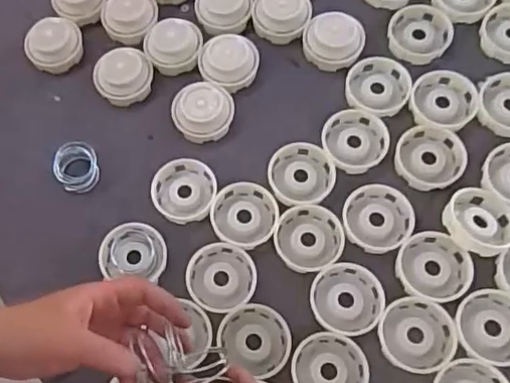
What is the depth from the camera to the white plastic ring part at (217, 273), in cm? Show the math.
Edges: (185, 277), (257, 277)
Real size across the line of sight: about 6.6 cm
Size in the image = 257 - 185 = 72 px
Focal length: about 590 px
Depth = focal length * real size / size in the image = 590 * 6.6 / 72 = 54.1 cm
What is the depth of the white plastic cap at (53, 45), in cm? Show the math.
Edges: (23, 45), (83, 45)
Real size across the line of sight: about 6.7 cm
Size in the image = 83 - 23 = 60 px
Depth = focal length * real size / size in the image = 590 * 6.7 / 60 = 65.9 cm
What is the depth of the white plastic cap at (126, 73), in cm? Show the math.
Edges: (92, 77), (153, 77)
Real size across the line of sight: about 6.5 cm
Size in the image = 153 - 92 = 61 px
Depth = focal length * real size / size in the image = 590 * 6.5 / 61 = 62.9 cm
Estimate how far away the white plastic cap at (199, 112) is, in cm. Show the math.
Edges: (170, 111), (235, 111)
Real size across the line of sight: about 6.5 cm
Size in the image = 235 - 170 = 65 px
Depth = focal length * real size / size in the image = 590 * 6.5 / 65 = 59.0 cm
